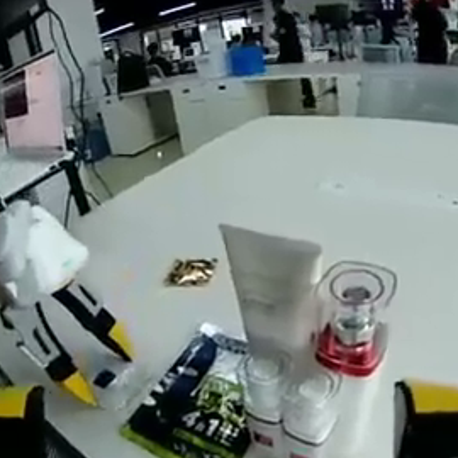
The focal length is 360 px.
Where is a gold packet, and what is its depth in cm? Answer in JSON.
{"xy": [189, 272], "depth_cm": 49.2}
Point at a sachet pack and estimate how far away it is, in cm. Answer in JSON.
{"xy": [197, 409], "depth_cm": 28.9}
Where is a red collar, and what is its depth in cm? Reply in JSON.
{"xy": [355, 316], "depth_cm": 16.4}
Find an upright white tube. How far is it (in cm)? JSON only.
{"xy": [273, 285], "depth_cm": 18.8}
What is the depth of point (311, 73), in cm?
242.9
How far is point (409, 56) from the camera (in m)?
2.817
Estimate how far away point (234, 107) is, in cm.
277.2
